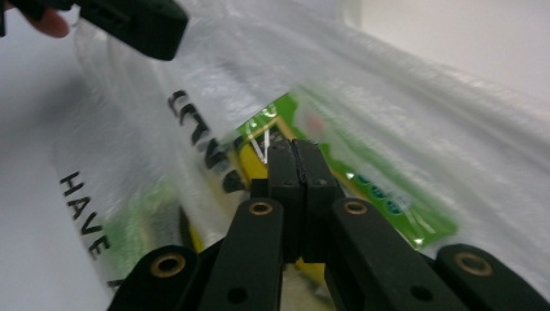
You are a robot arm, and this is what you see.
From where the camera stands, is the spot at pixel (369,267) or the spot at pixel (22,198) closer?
the spot at pixel (369,267)

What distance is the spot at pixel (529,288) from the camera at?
5.0 centimeters

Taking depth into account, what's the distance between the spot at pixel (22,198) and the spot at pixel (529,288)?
26.9 centimeters

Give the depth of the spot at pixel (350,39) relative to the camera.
22.2 centimeters

